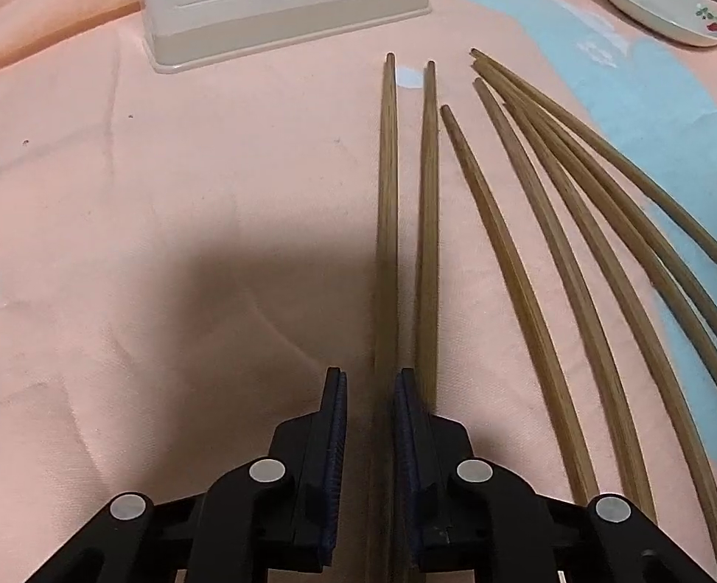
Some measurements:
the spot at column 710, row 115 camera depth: 24.8 centimetres.
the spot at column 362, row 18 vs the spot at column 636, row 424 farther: The spot at column 362, row 18.
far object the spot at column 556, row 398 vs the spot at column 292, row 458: The spot at column 556, row 398.
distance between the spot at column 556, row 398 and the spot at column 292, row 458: 9.1 centimetres.
